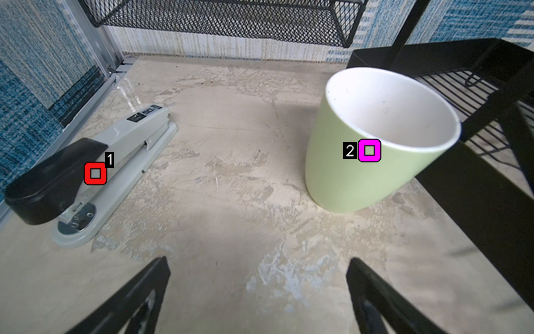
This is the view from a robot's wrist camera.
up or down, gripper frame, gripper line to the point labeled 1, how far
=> 10 mm up
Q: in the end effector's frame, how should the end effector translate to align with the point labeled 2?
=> 65 mm right; 45 mm up
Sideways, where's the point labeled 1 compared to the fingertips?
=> 136 mm left
